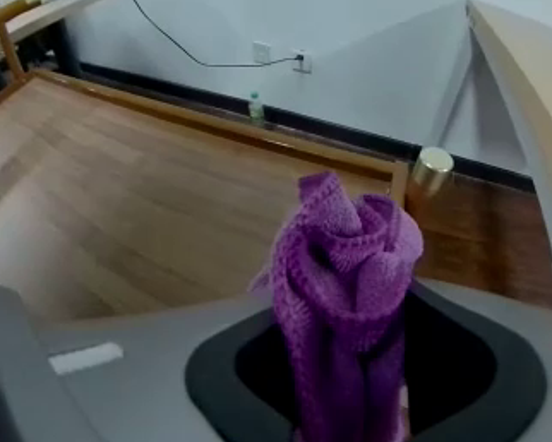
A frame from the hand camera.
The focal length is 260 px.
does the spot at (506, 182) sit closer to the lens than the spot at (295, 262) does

no

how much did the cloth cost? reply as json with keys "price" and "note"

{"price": null, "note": "can't tell the price from a photo"}

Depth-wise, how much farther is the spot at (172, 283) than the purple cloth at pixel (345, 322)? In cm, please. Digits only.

9.5

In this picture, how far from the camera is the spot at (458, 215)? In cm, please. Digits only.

84.2

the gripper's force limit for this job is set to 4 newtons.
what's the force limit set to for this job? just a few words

4 newtons

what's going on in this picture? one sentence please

a gripper's wrist camera looks past a bunched-up cloth toward a wood-look surface, with a white wall, a power outlet and a small bottle in the background.

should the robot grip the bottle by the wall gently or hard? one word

gently

